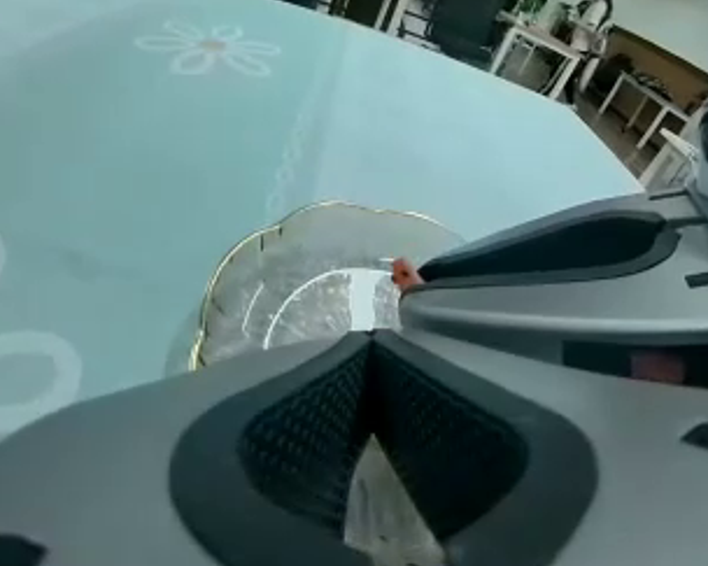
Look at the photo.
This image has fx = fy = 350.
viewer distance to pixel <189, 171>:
19.5 centimeters
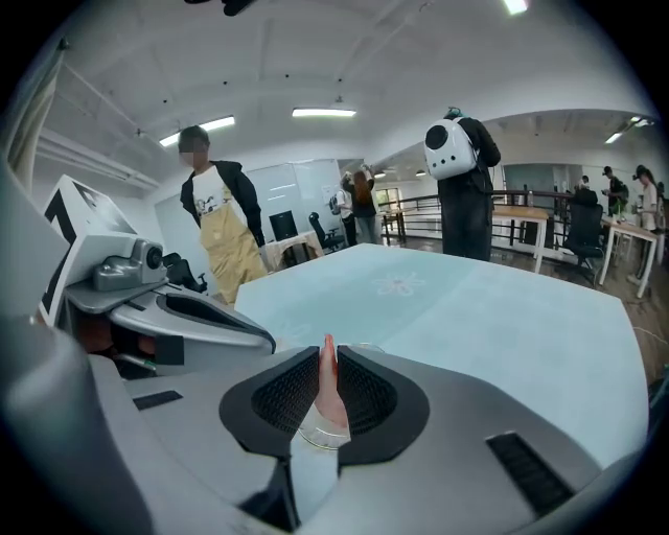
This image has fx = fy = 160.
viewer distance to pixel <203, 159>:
60.6 centimeters
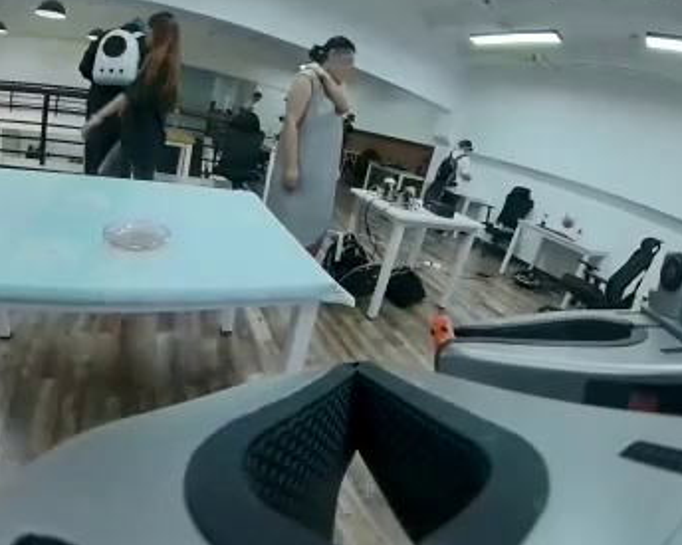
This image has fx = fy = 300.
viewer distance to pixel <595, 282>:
246.4 centimeters
